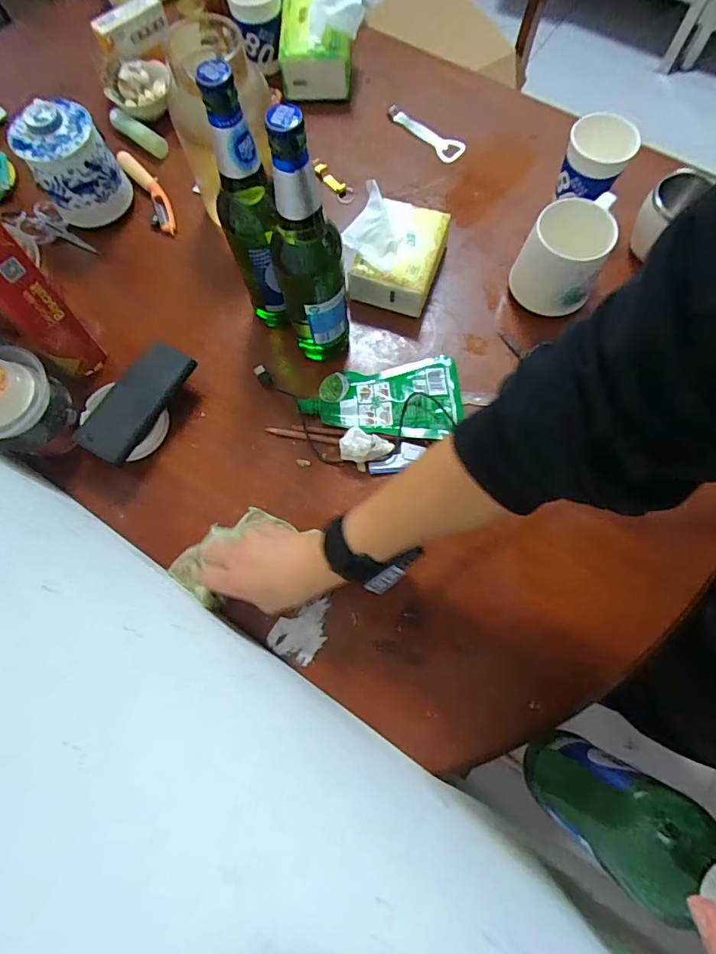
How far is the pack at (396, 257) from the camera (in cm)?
58.4
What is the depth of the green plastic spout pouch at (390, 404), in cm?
55.1
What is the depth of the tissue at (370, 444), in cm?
52.6
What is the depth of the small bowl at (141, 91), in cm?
67.6
